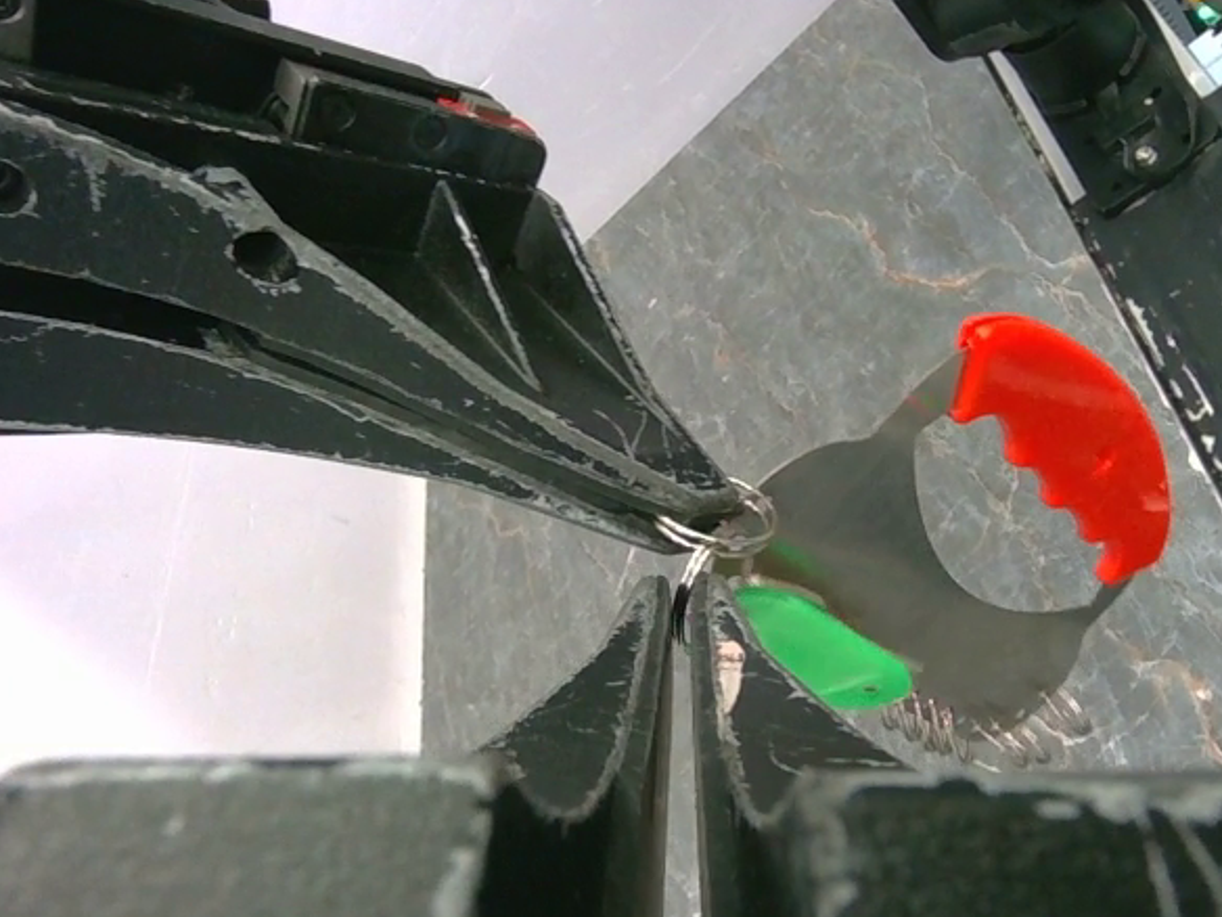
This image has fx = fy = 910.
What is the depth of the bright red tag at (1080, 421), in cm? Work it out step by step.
Real size ≈ 2.7 cm
Edge pixels: (1027, 470), (1125, 382)
Size in the image = √((1125 − 1027)² + (470 − 382)²) = 132 px
Depth = focal length × real size ÷ size in the image = 910 × 2.7 ÷ 132 = 18.6 cm
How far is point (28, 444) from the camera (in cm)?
76.8
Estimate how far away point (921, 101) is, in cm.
63.9
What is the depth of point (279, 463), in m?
0.931
